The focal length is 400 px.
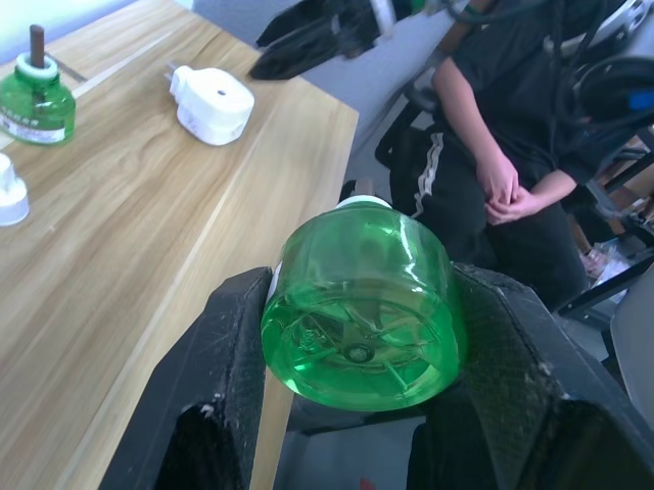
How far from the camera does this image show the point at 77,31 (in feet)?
1.30

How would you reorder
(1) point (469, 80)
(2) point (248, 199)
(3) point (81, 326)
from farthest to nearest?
(1) point (469, 80) > (2) point (248, 199) > (3) point (81, 326)

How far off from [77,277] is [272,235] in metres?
0.15

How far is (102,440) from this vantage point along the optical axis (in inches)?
8.06

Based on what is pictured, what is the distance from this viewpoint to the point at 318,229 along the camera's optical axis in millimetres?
96

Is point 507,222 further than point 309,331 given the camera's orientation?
Yes

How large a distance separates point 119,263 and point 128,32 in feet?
0.99

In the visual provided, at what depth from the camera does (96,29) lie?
0.41 metres

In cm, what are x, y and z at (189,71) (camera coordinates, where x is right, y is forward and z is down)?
(-12.5, 37.1, -15.8)

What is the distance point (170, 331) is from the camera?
25.4 cm

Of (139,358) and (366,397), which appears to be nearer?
(366,397)

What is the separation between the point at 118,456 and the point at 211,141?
360 millimetres

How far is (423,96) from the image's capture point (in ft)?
3.05

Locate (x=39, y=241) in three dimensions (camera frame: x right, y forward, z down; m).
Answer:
(-0.180, 0.254, -0.002)

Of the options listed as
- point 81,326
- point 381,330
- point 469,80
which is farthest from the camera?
point 469,80

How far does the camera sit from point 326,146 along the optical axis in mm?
482

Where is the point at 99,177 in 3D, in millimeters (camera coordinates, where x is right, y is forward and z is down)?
(-170, 304, -51)

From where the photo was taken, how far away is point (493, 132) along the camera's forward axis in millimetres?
941

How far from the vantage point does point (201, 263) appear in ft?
0.97

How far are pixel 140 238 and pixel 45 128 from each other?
0.359 feet

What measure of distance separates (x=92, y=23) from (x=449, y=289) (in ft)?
1.59

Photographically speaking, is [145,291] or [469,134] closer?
[145,291]

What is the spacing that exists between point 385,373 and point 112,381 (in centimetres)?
19.1
